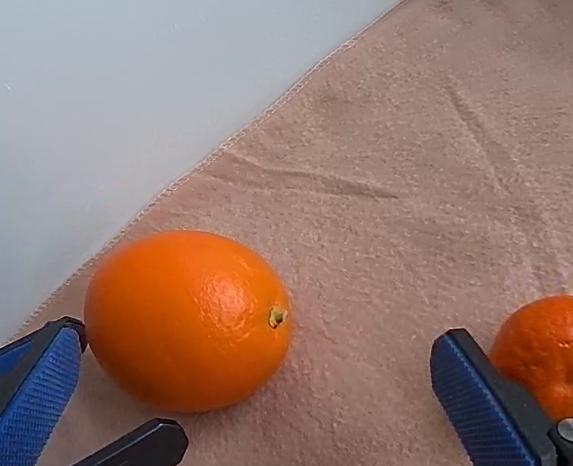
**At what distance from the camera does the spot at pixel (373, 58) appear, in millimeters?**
approximately 237 millimeters

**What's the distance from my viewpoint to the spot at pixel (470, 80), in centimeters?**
approximately 20.8 centimeters

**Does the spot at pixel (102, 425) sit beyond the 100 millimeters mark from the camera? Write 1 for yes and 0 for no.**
1

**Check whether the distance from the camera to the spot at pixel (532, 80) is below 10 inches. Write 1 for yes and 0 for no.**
1

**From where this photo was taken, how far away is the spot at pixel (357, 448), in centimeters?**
approximately 14.1 centimeters

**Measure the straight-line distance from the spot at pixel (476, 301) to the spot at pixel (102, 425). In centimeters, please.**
approximately 15.7 centimeters

